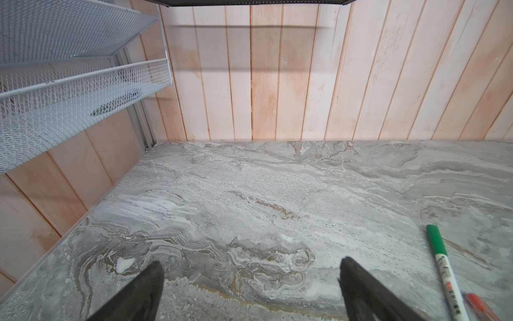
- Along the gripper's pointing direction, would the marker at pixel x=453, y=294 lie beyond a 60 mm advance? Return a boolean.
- false
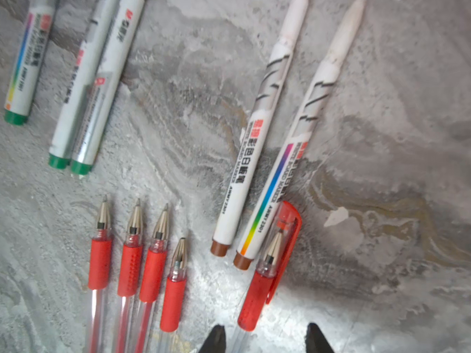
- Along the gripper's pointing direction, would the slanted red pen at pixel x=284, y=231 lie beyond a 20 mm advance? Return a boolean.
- true
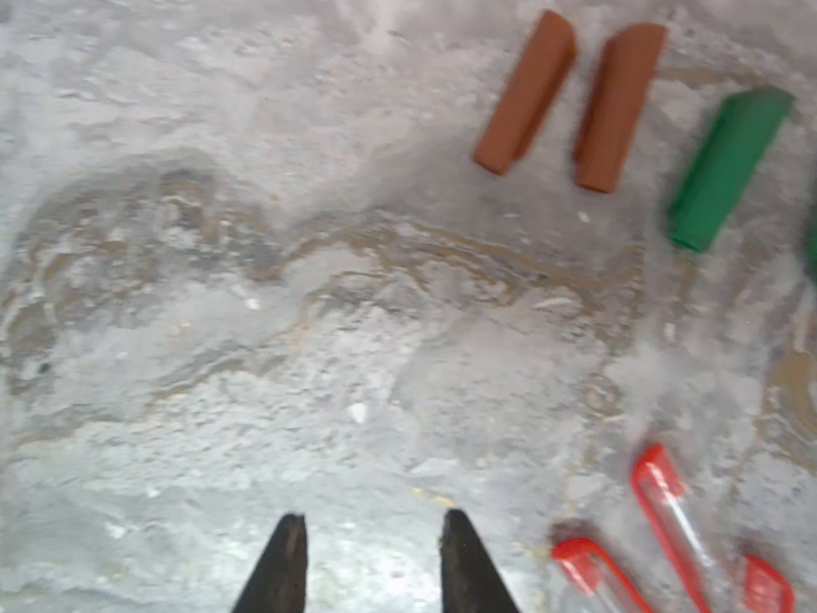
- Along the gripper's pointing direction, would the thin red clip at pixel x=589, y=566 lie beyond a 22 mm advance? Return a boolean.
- true
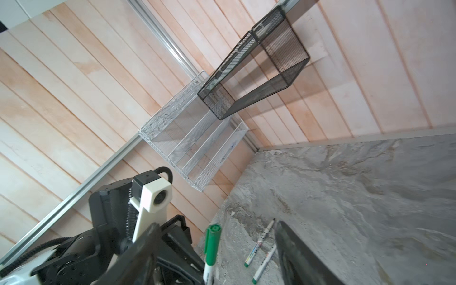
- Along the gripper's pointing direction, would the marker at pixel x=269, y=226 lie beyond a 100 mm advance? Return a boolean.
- true
